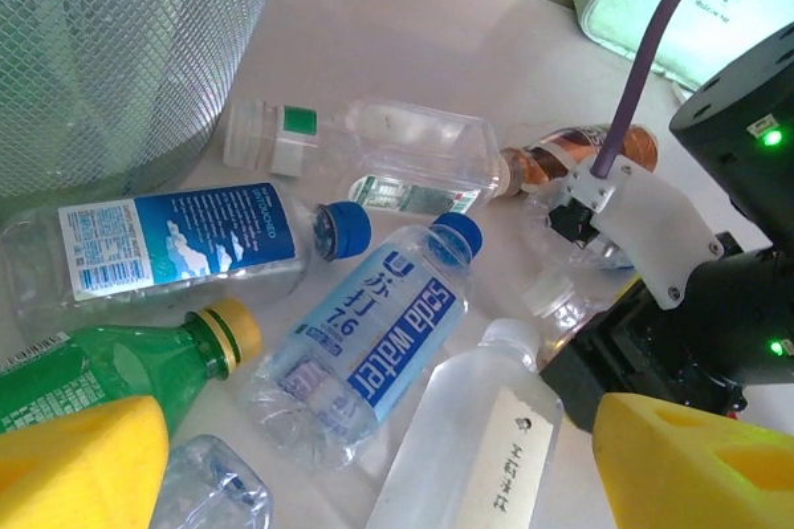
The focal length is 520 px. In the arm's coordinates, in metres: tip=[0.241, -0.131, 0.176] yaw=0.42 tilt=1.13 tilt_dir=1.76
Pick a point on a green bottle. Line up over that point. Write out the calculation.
Green bottle: at (70, 377)
Spot straight below the gripper: (225, 511)
Gap right in the image ≈ -0.061 m
Gap up in the image ≈ 0.033 m
Image right, in the arm's axes = (cos(yaw), sin(yaw)) = (cos(0.42), sin(0.42)) = (0.913, 0.408)
Image up, in the arm's axes = (-sin(yaw), cos(yaw)) = (-0.408, 0.913)
Move = gap right * image right + gap up * image up = -0.061 * (0.913, 0.408) + 0.033 * (-0.408, 0.913) = (-0.069, 0.005) m
Target = tip + move = (0.241, -0.131) + (-0.069, 0.005) = (0.172, -0.126) m
Distance to move = sqrt((-0.069)^2 + 0.005^2) = 0.069 m
Already lined up (within 0.02 m)? 0.069 >= 0.02, so no
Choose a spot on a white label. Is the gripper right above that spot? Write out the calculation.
White label: at (503, 468)
Spot straight below the gripper: (225, 511)
Gap right in the image ≈ 0.107 m
Gap up in the image ≈ 0.020 m
Image right, in the arm's axes = (cos(yaw), sin(yaw)) = (cos(0.42), sin(0.42)) = (0.913, 0.408)
Image up, in the arm's axes = (-sin(yaw), cos(yaw)) = (-0.408, 0.913)
Move = gap right * image right + gap up * image up = 0.107 * (0.913, 0.408) + 0.020 * (-0.408, 0.913) = (0.090, 0.062) m
Target = tip + move = (0.241, -0.131) + (0.090, 0.062) = (0.331, -0.069) m
Distance to move = sqrt(0.090^2 + 0.062^2) = 0.109 m
Lined up (within 0.02 m)? 0.109 >= 0.02, so no
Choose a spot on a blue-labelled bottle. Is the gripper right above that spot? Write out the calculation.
Blue-labelled bottle: at (165, 241)
Spot straight below the gripper: (225, 511)
Gap right in the image ≈ -0.044 m
Gap up in the image ≈ 0.093 m
Image right, in the arm's axes = (cos(yaw), sin(yaw)) = (cos(0.42), sin(0.42)) = (0.913, 0.408)
Image up, in the arm's axes = (-sin(yaw), cos(yaw)) = (-0.408, 0.913)
Move = gap right * image right + gap up * image up = -0.044 * (0.913, 0.408) + 0.093 * (-0.408, 0.913) = (-0.078, 0.067) m
Target = tip + move = (0.241, -0.131) + (-0.078, 0.067) = (0.163, -0.064) m
Distance to move = sqrt((-0.078)^2 + 0.067^2) = 0.103 m
Lined up (within 0.02 m)? 0.103 >= 0.02, so no
